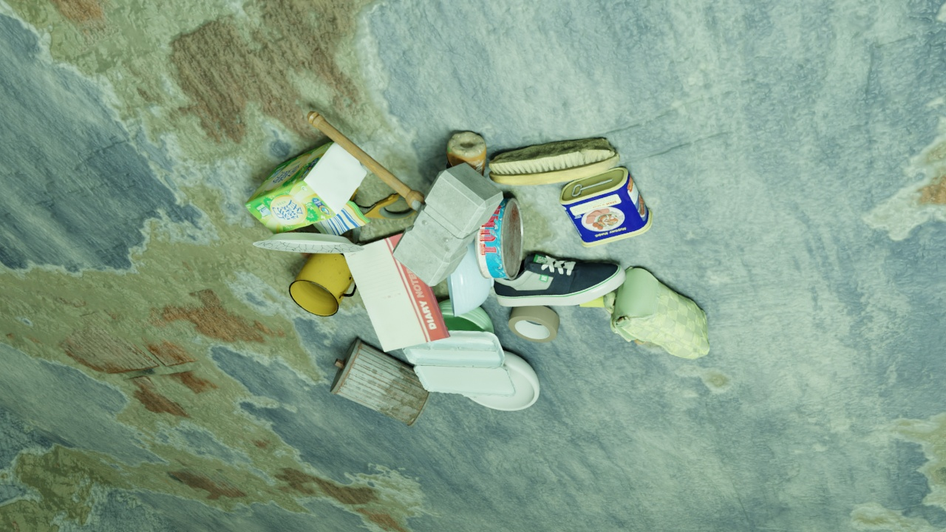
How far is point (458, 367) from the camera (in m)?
1.30
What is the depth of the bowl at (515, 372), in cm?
140.7
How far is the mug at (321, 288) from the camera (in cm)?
130.3
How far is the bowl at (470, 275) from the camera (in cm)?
115.7
